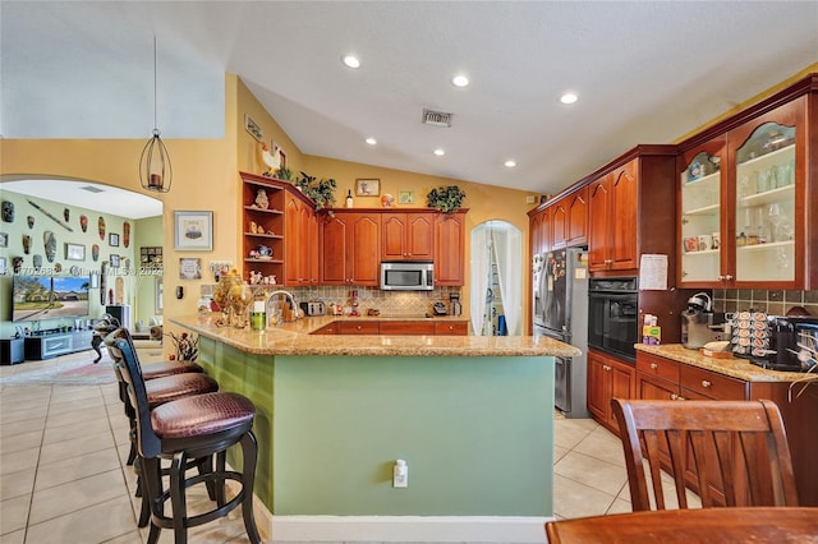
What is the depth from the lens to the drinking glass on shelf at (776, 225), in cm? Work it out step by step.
Edge pixels: (774, 203), (776, 241)
Physical size parallel to the image plane ≈ 22.9 cm
Size in pixels = √((776 - 774)² + (241 - 203)²) = 38 px
Focal length ≈ 340 px
Depth = focal length · physical size / size in pixels = 340 · 22.9 / 38 = 204.9 cm
